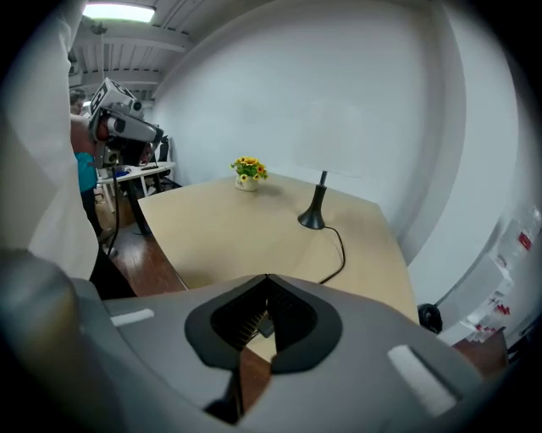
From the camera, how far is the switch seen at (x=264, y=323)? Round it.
6 in
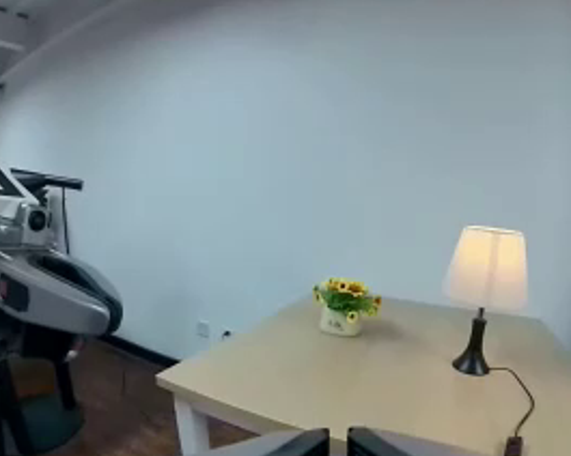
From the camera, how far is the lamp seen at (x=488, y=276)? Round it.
23 in
